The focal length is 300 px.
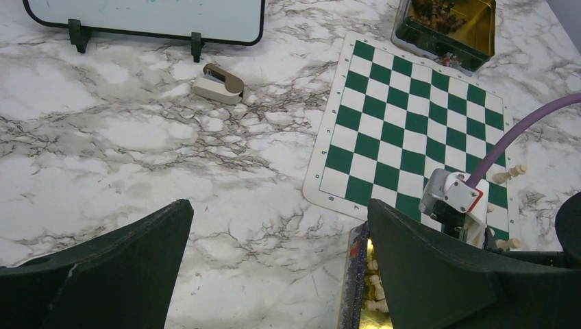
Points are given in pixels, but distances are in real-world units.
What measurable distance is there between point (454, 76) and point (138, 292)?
600 millimetres

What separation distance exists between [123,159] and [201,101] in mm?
125

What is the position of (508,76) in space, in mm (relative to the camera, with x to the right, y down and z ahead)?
(425, -181, 579)

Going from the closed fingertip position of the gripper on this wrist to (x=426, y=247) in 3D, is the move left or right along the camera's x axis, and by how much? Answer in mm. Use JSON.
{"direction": "right", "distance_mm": 46}

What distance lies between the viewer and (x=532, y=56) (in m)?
0.62

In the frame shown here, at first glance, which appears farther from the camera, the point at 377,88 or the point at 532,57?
the point at 532,57

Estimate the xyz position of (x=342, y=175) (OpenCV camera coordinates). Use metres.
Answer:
(0.069, 0.010, 0.414)

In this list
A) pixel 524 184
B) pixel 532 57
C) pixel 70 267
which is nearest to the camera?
pixel 70 267

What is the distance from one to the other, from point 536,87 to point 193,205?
0.68 meters

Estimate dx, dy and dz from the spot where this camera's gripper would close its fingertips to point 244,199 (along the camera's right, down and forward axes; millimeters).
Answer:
(-53, 20, 223)

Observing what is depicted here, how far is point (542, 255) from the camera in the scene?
232mm

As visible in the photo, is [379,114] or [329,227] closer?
[329,227]

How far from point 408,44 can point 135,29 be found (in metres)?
0.45

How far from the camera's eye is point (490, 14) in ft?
1.85

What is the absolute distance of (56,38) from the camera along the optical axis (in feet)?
1.32

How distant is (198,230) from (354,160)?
0.756 feet

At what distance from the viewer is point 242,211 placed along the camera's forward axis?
0.37 m

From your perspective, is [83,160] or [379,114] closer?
[83,160]

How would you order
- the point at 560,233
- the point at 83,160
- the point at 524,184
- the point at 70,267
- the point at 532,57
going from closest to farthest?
1. the point at 70,267
2. the point at 560,233
3. the point at 83,160
4. the point at 524,184
5. the point at 532,57

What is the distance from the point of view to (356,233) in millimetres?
360

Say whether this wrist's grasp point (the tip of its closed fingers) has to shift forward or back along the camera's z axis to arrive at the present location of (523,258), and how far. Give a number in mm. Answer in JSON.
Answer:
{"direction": "forward", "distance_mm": 89}

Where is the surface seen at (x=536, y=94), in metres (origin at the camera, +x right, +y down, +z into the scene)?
(0.476, -0.144, 0.575)

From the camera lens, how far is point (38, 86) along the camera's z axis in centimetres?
37.0

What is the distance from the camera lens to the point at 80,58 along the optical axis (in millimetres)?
397

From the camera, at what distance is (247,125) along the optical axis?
1.355 ft

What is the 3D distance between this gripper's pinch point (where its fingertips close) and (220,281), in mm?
224

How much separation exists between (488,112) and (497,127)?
31mm
